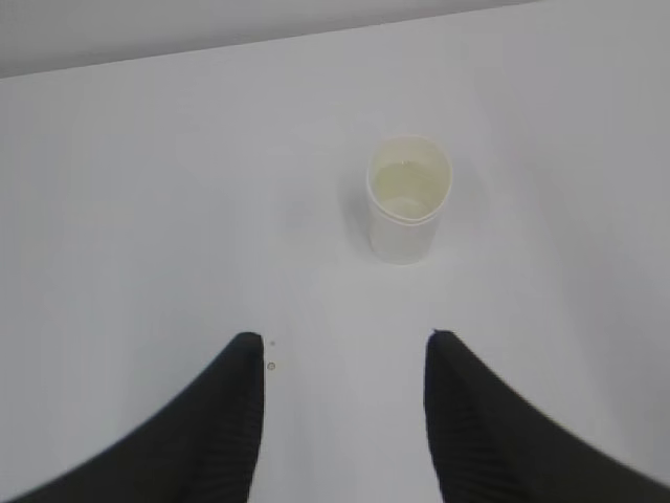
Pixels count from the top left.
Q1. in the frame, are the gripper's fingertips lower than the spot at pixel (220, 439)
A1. No.

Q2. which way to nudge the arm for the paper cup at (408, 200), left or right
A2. Right, no doubt.

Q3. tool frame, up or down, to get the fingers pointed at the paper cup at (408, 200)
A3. The gripper should go down.

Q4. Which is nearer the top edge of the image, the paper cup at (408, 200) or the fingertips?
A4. The paper cup at (408, 200) is nearer the top of the image than the fingertips.

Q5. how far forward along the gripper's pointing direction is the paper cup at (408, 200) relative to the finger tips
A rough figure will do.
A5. 0.32m.

